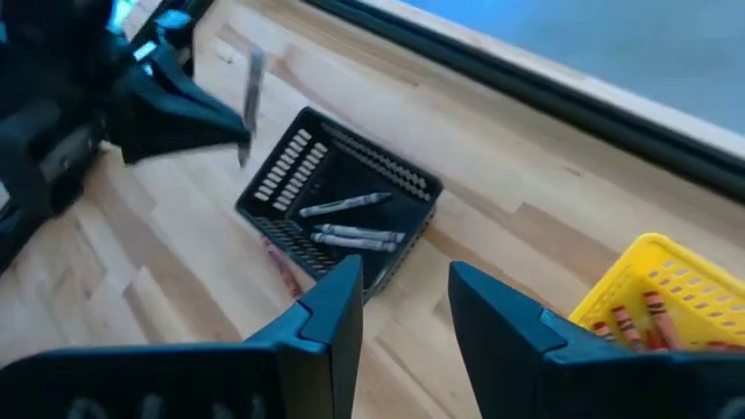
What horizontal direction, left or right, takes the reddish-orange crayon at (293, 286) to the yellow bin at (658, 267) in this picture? right
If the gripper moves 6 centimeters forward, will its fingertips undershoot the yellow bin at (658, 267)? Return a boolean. true
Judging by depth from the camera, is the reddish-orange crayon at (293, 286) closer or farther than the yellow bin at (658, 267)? farther
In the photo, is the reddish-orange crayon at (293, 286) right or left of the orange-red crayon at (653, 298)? left
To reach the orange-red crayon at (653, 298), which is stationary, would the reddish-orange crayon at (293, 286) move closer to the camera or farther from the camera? closer
